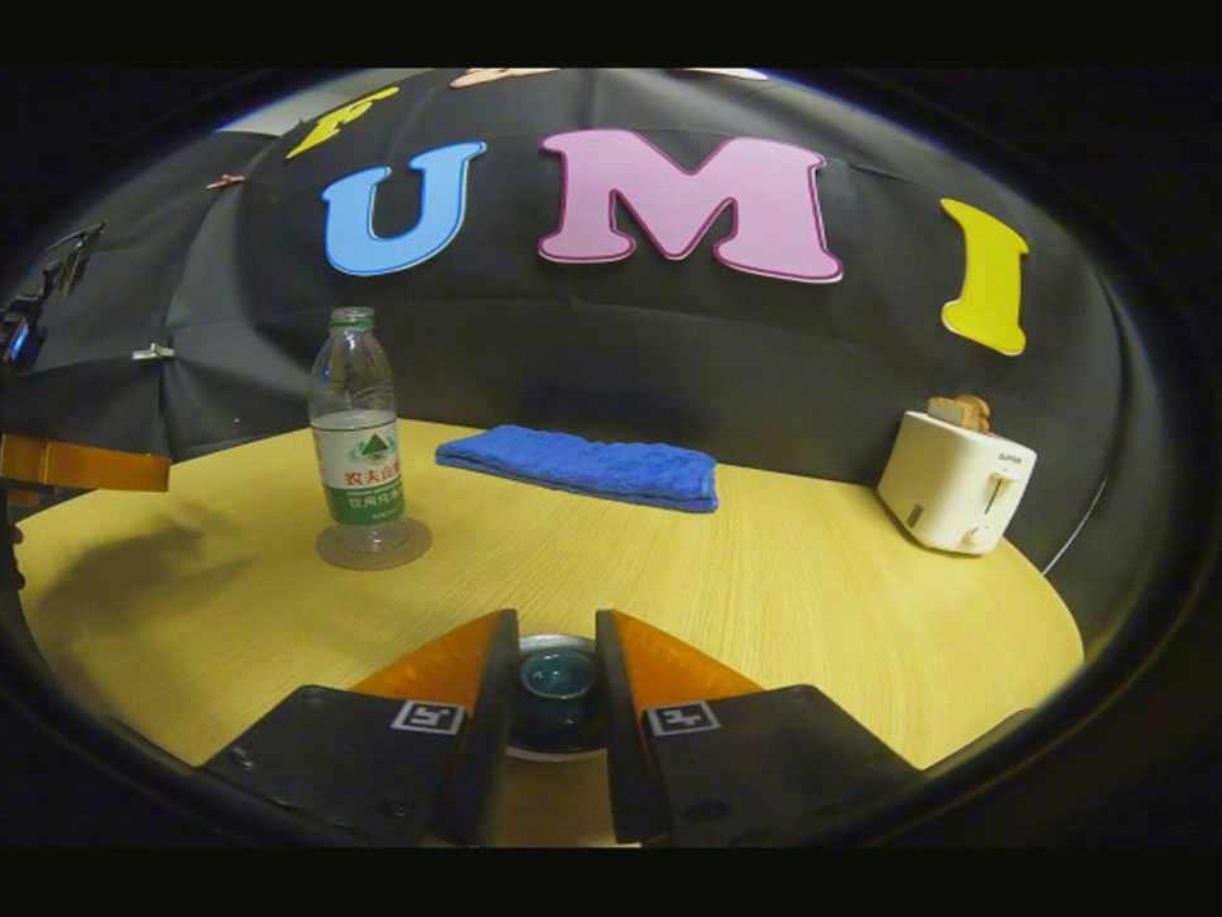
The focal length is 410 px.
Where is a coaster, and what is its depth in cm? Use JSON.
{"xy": [345, 558], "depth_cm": 27.3}
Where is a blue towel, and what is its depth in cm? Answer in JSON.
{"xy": [656, 475], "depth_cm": 44.2}
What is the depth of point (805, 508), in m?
0.416
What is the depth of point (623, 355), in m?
0.525
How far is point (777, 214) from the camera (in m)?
0.350
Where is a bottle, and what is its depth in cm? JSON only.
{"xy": [350, 380], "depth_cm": 23.5}
